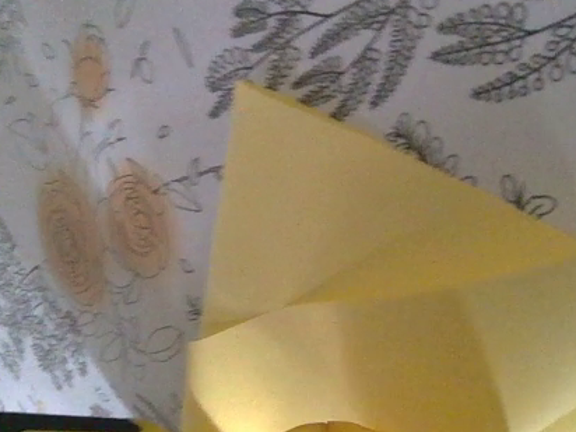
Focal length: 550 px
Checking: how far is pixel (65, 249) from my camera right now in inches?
6.7 inches.
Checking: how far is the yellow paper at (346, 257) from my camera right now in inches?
3.5 inches.
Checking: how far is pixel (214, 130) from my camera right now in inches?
4.3 inches.
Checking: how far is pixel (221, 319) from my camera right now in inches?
4.6 inches.
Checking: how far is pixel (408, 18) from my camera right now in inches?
2.9 inches.
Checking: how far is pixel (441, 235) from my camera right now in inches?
3.0 inches.
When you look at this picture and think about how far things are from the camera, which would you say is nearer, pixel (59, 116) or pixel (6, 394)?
Pixel (59, 116).
